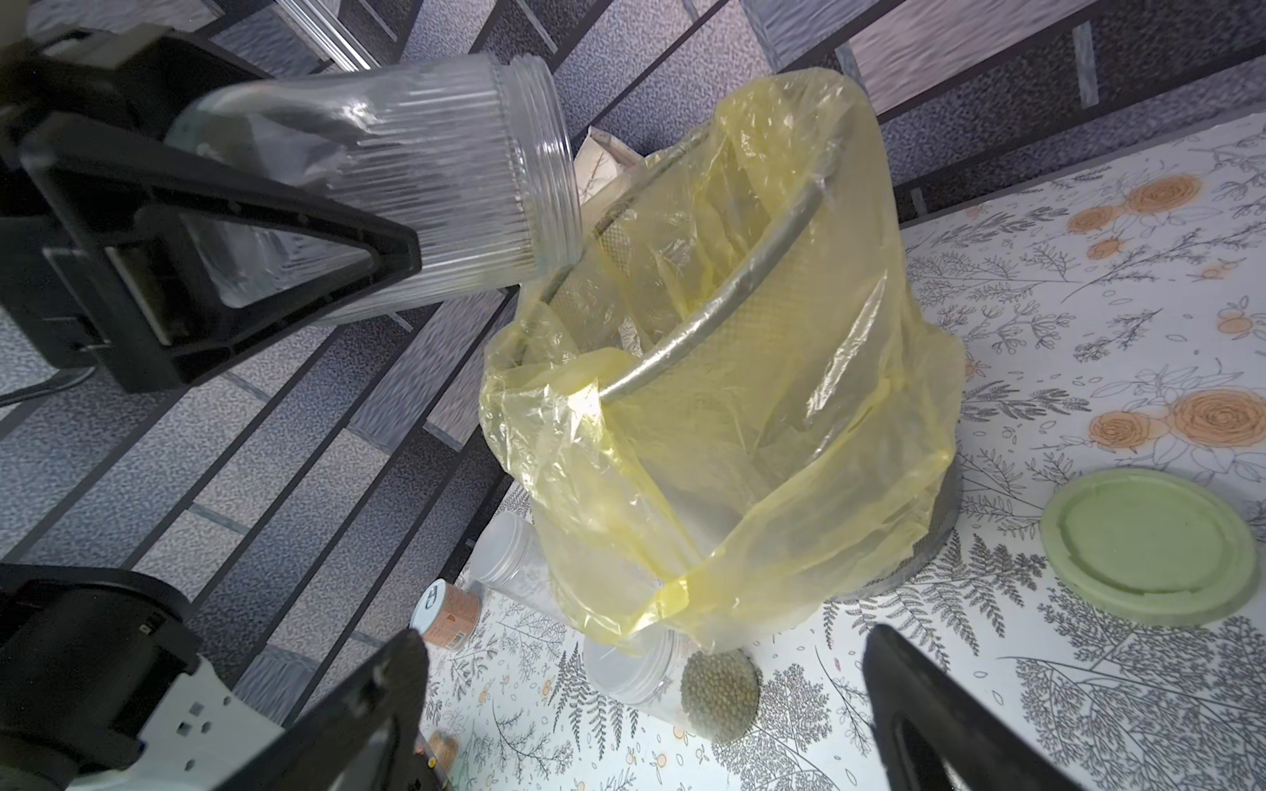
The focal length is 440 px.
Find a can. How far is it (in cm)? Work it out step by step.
Pixel: (449, 610)
Edges: (416, 605), (476, 626)
Size in the image = √((476 − 416)² + (626 − 605)²) = 64 px
Physical size ≈ 9.2 cm
Distance = focal length × physical size / size in the image = 440 × 9.2 / 64 = 63.2 cm
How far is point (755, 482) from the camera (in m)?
0.193
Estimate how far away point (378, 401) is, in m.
0.734
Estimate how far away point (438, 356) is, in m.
0.805
